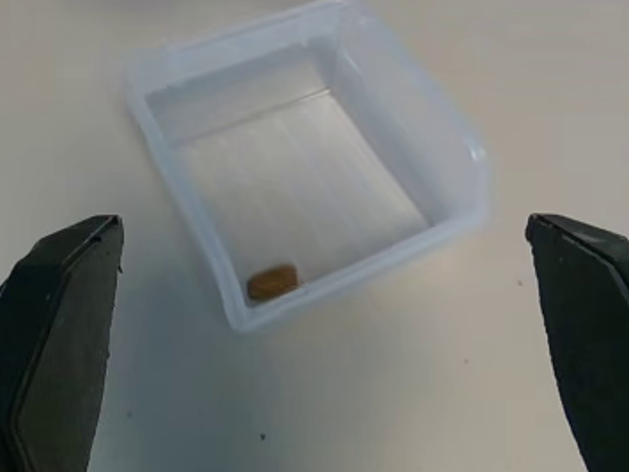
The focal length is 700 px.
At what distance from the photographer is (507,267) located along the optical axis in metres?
0.271

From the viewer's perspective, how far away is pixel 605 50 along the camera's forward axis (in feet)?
1.122

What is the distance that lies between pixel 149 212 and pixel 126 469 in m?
0.098

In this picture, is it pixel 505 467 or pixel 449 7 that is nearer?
pixel 505 467

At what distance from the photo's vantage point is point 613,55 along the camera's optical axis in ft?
1.118

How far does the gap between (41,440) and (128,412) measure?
0.149m

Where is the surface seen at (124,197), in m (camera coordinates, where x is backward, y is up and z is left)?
(-0.273, 0.015, 0.076)

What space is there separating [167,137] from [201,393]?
0.113 metres

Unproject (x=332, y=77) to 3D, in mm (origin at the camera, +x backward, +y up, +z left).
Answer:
(-310, 71, -7)

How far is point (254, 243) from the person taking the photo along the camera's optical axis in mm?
266

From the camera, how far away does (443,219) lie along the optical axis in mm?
280

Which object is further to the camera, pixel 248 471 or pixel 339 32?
pixel 339 32

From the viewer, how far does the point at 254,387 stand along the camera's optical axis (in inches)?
9.29

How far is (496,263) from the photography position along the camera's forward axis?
0.271 meters

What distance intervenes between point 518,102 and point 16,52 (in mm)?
233

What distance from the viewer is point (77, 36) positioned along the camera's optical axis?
32.2 cm

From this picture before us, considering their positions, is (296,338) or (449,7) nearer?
(296,338)

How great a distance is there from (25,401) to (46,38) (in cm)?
28.2

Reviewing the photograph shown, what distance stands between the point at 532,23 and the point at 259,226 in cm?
18.3

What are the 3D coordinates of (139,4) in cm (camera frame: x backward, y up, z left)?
(-33.8, 11.6, 8.8)

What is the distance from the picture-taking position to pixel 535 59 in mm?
336
